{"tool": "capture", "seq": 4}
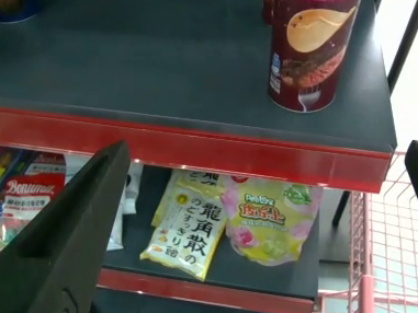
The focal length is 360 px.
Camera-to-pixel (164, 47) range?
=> 41.7 centimetres.
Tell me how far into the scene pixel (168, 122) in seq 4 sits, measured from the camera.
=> 33.3 centimetres.
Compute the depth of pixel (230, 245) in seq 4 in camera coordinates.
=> 69.7 centimetres.
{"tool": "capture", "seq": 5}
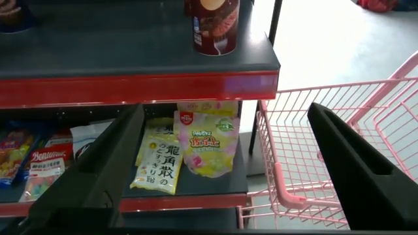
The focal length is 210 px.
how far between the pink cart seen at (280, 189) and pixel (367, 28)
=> 305.1 centimetres.
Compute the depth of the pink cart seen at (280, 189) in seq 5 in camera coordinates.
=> 38.4 centimetres.
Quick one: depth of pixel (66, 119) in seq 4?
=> 34.9 centimetres.
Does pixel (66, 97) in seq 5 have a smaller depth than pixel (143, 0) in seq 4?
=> Yes.
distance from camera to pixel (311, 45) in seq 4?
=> 27.7 centimetres.
